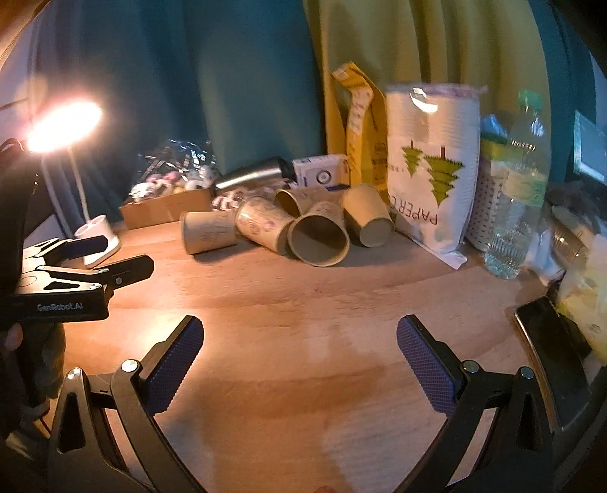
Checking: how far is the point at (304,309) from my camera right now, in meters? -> ~0.251 meters
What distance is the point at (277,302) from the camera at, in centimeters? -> ~26.3 centimeters
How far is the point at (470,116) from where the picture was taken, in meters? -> ~0.182 meters
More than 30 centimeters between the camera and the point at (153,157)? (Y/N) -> Y
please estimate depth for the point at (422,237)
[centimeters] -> ~30.3 centimeters
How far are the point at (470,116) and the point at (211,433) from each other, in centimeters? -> ~41.1 centimeters
